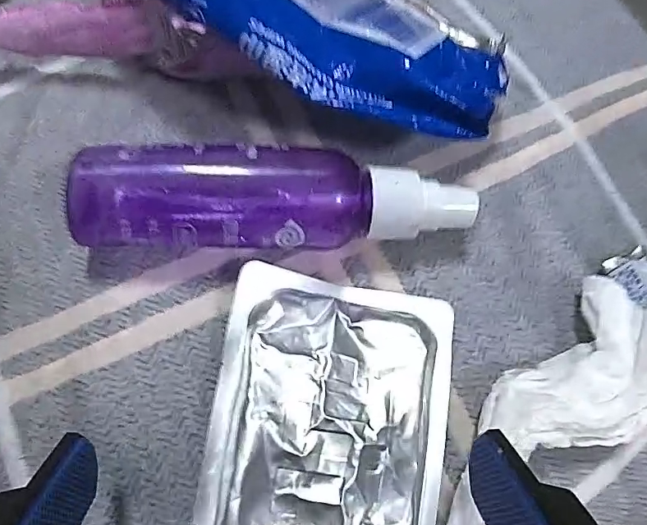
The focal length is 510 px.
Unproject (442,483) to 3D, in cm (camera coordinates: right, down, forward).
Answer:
(3.6, 6.4, 13.5)

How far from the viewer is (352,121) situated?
18.8cm

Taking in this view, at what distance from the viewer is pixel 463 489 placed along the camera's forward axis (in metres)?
0.13

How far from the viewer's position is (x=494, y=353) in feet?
0.51

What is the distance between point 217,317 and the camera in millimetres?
150

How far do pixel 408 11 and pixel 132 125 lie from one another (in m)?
0.11

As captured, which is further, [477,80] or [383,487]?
[477,80]

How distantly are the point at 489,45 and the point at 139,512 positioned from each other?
9.36 inches

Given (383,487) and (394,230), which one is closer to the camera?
(383,487)

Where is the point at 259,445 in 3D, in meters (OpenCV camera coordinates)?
(-0.016, 0.048, 0.126)

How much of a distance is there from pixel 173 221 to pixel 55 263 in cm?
5.0

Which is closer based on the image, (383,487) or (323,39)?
(383,487)

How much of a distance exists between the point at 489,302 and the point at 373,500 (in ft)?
0.25

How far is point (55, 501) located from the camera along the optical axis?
8.2 cm

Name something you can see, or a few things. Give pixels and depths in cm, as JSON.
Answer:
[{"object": "silver foil blister pack", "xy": [323, 426], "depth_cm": 13.3}, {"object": "crumpled blue bag", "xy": [291, 0], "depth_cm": 15.4}, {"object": "purple spray bottle", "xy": [225, 197], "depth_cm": 13.7}, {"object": "crumpled white wrapper", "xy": [603, 369], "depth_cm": 13.9}]

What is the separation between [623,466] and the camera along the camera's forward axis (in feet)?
0.46

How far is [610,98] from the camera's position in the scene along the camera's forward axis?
8.54 inches

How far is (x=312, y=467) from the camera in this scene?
127mm
